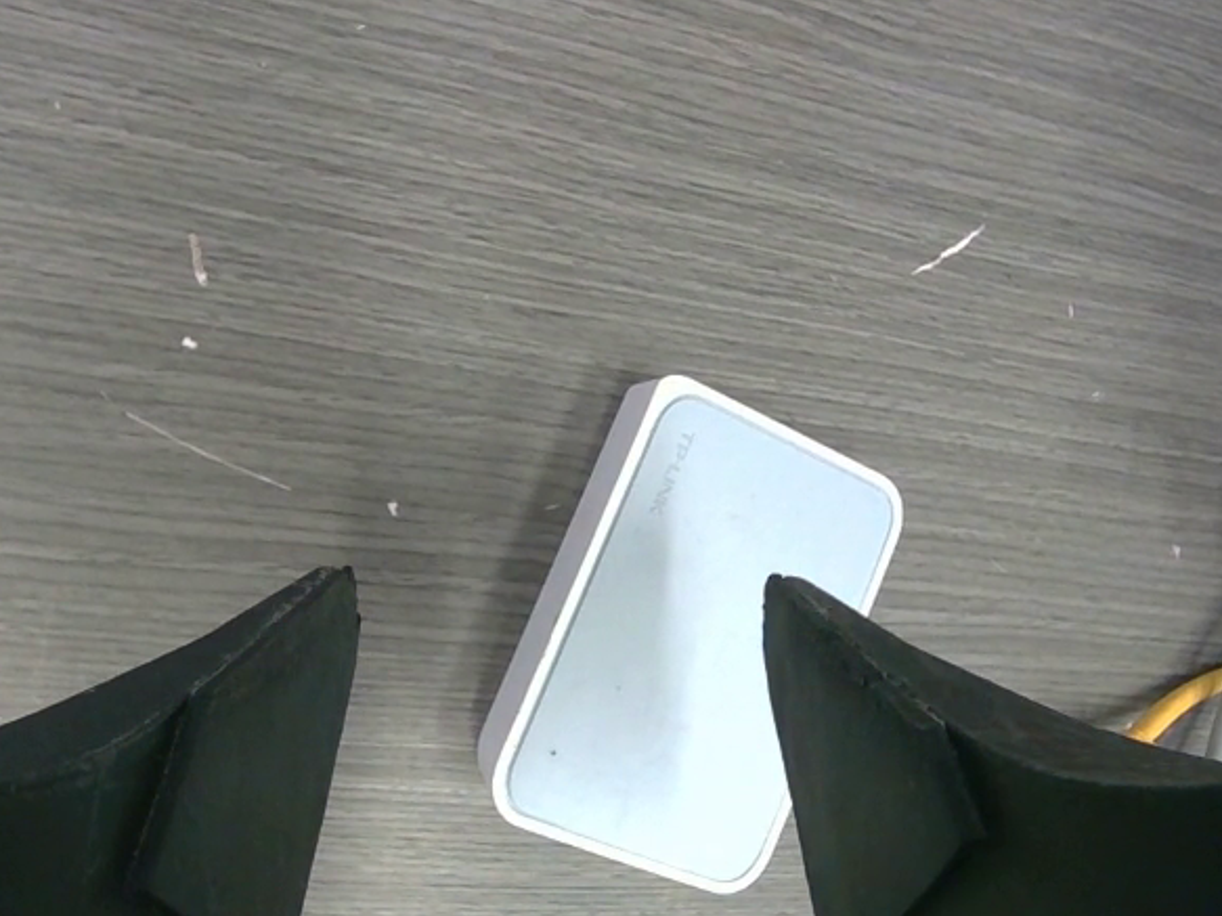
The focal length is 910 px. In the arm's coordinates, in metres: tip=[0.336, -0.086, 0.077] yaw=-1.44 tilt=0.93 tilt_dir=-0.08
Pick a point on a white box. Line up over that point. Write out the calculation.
White box: at (629, 755)
Where the gripper would land: (487, 573)
Gap right in the image ≈ 0.028 m
Gap up in the image ≈ -0.039 m
Image right, in the arm's axes = (cos(yaw), sin(yaw)) = (cos(-1.44), sin(-1.44)) = (0.130, -0.991)
Image up, in the arm's axes = (-sin(yaw), cos(yaw)) = (0.991, 0.130)
Move = gap right * image right + gap up * image up = 0.028 * (0.130, -0.991) + (-0.039) * (0.991, 0.130) = (-0.035, -0.033) m
Target = tip + move = (0.336, -0.086) + (-0.035, -0.033) = (0.301, -0.119) m
Length of the move = sqrt((-0.035)^2 + (-0.033)^2) = 0.048 m
Lined up before the move (within 0.02 m)? 0.048 >= 0.02, so no
